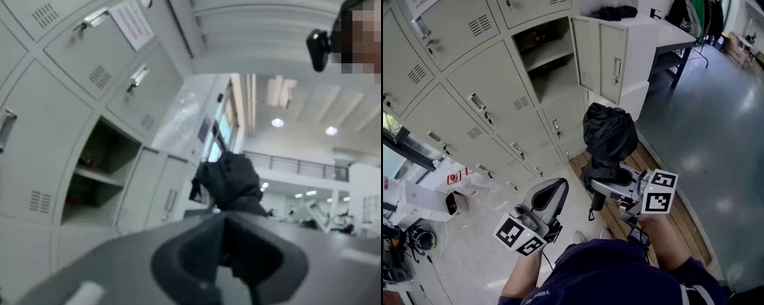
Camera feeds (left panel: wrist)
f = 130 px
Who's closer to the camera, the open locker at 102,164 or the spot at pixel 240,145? the open locker at 102,164
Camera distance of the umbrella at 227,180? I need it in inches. ~7.6 in
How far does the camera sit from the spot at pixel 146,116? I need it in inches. ~24.9 in
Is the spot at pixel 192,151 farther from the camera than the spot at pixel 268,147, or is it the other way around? the spot at pixel 268,147
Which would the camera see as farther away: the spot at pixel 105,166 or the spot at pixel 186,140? the spot at pixel 186,140
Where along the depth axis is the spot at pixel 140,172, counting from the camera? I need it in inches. ~24.5 in
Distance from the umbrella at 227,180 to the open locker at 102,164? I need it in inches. ~35.4 in
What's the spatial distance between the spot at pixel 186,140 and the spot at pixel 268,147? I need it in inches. ~199.7 in
